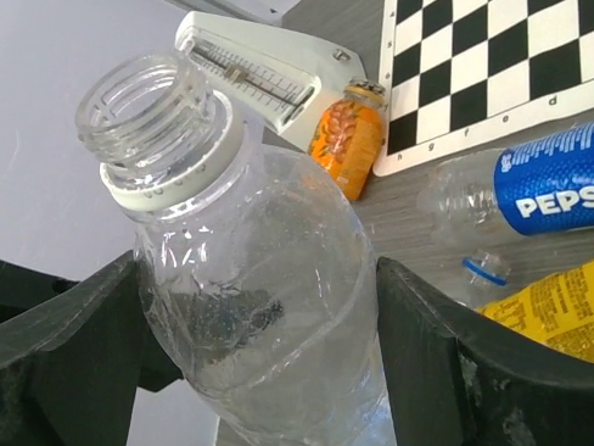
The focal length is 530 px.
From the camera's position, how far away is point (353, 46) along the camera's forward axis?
603 mm

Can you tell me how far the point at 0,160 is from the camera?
0.599 meters

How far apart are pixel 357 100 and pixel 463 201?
0.597 ft

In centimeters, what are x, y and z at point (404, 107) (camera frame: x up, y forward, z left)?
(11.0, 50.4, -10.2)

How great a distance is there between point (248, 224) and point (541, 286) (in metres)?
0.215

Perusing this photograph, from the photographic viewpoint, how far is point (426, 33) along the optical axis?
1.655 ft

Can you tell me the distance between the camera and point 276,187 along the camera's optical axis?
12.4cm

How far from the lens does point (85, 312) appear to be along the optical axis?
0.324 ft

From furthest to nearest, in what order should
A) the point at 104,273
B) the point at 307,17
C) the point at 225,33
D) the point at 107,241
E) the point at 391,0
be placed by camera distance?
the point at 307,17
the point at 107,241
the point at 391,0
the point at 225,33
the point at 104,273

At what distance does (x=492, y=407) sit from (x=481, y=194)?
0.945ft

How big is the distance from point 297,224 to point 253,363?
3.6cm

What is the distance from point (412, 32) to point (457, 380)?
0.496 m

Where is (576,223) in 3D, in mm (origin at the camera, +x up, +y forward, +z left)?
(0, 304, -158)

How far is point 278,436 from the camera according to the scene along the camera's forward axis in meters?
0.145

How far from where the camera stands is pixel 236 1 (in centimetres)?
78.9

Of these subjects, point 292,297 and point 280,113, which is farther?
point 280,113

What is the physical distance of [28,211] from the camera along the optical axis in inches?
23.95

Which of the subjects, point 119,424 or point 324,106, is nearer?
point 119,424

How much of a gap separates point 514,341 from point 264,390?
2.59 inches

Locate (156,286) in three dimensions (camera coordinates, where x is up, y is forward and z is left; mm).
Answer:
(-15, 126, 34)

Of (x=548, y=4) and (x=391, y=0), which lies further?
(x=391, y=0)

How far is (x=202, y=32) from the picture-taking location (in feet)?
1.577

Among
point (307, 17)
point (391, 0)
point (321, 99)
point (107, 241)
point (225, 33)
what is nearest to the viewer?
point (225, 33)
